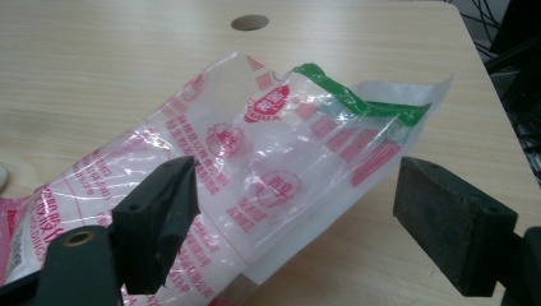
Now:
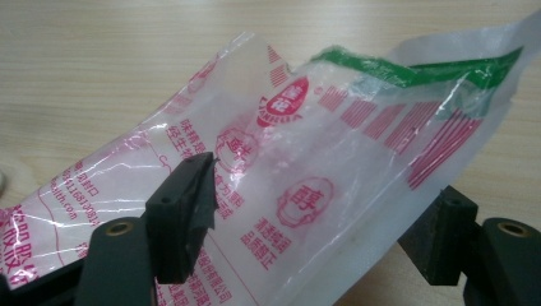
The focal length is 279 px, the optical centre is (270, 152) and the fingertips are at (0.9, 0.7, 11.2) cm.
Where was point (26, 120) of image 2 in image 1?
[28, 124]
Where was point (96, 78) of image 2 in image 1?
[96, 90]
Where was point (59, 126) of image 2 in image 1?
[61, 131]
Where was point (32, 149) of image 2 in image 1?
[35, 150]
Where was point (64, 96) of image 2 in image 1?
[66, 104]
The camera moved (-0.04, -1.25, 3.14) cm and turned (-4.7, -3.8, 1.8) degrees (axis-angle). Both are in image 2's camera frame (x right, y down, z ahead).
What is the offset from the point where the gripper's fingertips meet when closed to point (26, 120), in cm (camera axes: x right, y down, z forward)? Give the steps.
Same point in image 1: (28, 124)
Lens distortion: small
Corrected for the turn = (28, 124) rotated by (4.7, 3.8, -1.8) degrees = (55, 110)
Disparity in x = 55 − 26 = 29 px
Pixels from centre = 55 − 270 = -215 px
Depth = (focal length × move right − pixels from centre × move ahead) / disparity = (279 × (-0.04) − (-215) × 3.14) / 29 = (-11.16 − (-675.1)) / 29 = 663.94 / 29 = 22.9 cm
Right of the camera ≈ -20.3 cm
Down from the camera ≈ -2.7 cm
From the fingertips = (right, down, depth) − fingertips = (-20.3, -2.7, 22.9) − (0.9, 0.7, 11.2) = (-21.2, -3.4, 11.7) cm
Between the fingers? no
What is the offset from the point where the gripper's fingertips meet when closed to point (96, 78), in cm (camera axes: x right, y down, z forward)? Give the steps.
Same point in image 1: (96, 90)
Lens distortion: small
Corrected for the turn = (96, 90) rotated by (4.7, 3.8, -1.8) degrees = (115, 74)
Disparity in x = 115 − 96 = 19 px
Pixels from centre = 115 − 270 = -155 px
Depth = (focal length × move right − pixels from centre × move ahead) / disparity = (279 × (-0.04) − (-155) × 3.14) / 19 = (-11.16 − (-486.7)) / 19 = 475.54 / 19 = 25.0 cm
Right of the camera ≈ -15.7 cm
Down from the camera ≈ -6.8 cm
From the fingertips = (right, down, depth) − fingertips = (-15.7, -6.8, 25.0) − (0.9, 0.7, 11.2) = (-16.6, -7.5, 13.8) cm
Between the fingers? no
